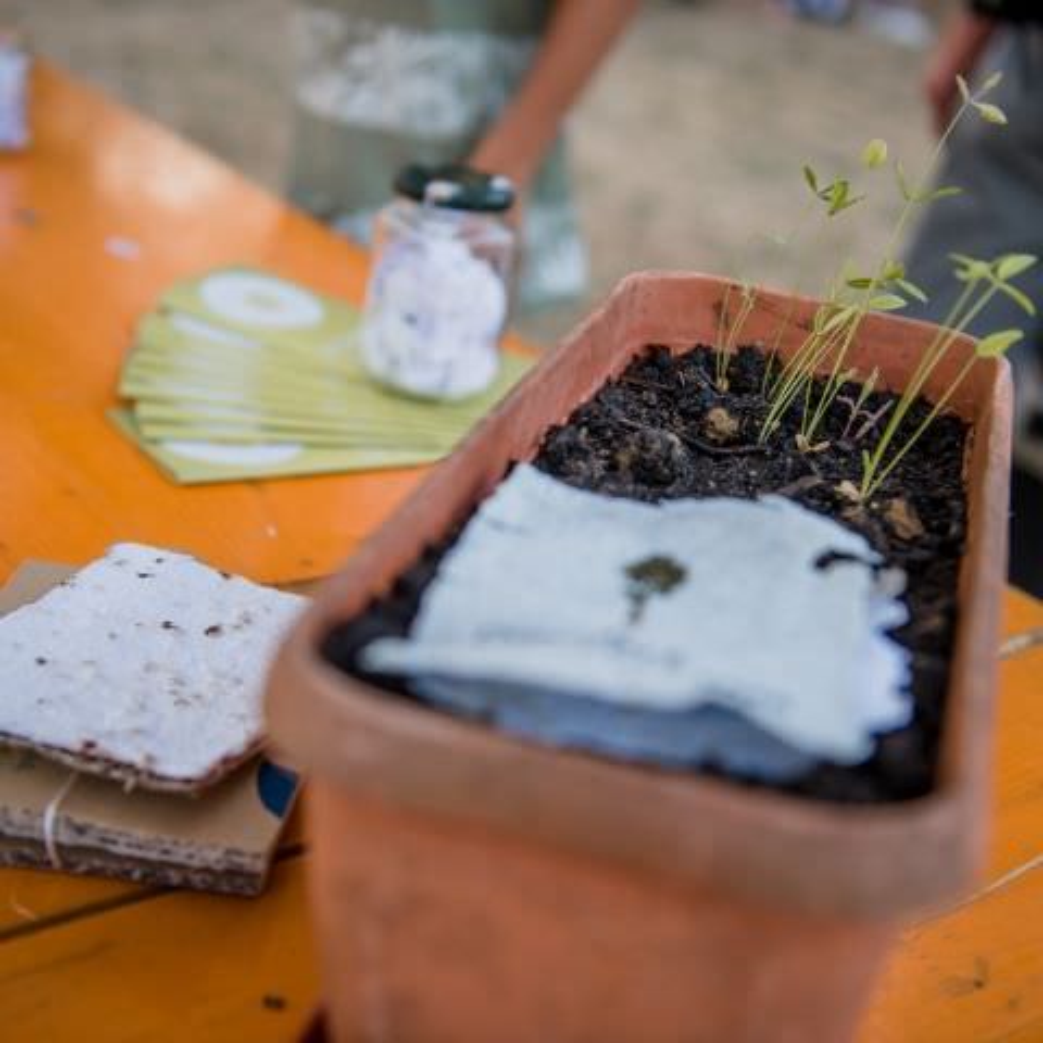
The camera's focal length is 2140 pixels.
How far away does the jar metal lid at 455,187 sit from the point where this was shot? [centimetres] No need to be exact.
99
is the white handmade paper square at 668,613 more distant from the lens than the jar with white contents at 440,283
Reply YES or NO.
NO.
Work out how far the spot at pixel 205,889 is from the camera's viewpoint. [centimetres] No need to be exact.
68
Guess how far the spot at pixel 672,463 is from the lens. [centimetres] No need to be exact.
69
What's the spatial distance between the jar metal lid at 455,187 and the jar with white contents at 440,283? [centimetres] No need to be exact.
5
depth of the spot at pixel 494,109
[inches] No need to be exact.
53
